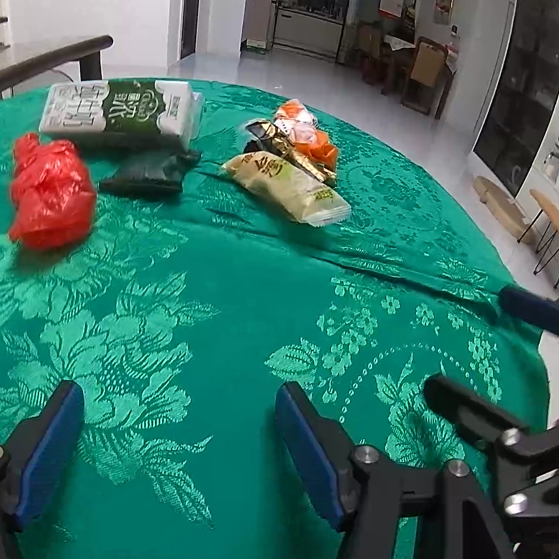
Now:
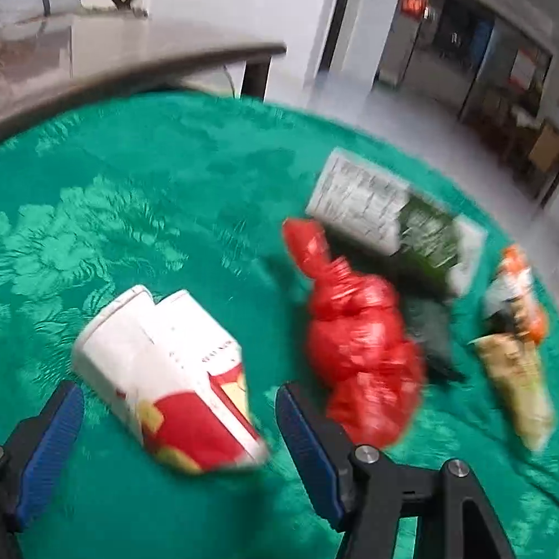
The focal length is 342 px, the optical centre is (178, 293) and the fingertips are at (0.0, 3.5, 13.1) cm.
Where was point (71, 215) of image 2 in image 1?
out of view
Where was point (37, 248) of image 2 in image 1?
out of view
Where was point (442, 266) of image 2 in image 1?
[150, 118]
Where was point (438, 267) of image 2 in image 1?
[146, 120]
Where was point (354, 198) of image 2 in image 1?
[69, 107]
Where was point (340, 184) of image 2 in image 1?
[59, 103]
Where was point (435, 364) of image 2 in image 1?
[145, 184]
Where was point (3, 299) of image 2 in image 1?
out of view
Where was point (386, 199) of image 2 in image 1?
[93, 96]
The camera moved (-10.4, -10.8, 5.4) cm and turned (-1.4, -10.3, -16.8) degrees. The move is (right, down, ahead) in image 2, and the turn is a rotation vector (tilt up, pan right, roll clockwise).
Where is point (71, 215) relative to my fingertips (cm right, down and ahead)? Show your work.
Match in image 1: out of view, so can't triangulate
Depth by eye: about 20.7 cm
Right of the camera: about -6.9 cm
Down from the camera: about -5.0 cm
Offset = (right, down, depth) - fingertips = (-6.9, -5.0, 20.7) - (0.0, 3.5, 13.1) = (-6.9, -8.5, 7.6) cm
Would the fingertips close on that exact spot? no
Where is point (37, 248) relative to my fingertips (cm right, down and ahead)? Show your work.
Match in image 1: out of view, so can't triangulate
Depth by eye: about 18.7 cm
Right of the camera: about -8.2 cm
Down from the camera: about -2.7 cm
Offset = (right, down, depth) - fingertips = (-8.2, -2.7, 18.7) - (0.0, 3.5, 13.1) = (-8.2, -6.2, 5.6) cm
Would the fingertips close on that exact spot? no
